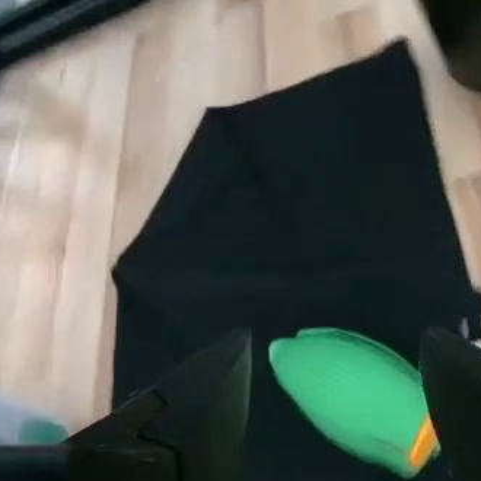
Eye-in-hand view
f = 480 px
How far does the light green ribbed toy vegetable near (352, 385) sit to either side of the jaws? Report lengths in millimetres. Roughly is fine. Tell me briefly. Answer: 14 mm to the right or so.
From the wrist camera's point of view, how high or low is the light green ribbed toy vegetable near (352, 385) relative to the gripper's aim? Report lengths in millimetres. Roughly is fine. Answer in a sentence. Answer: It's 67 mm down.
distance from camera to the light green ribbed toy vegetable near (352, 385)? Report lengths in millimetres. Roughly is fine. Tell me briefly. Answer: Close to 209 mm.
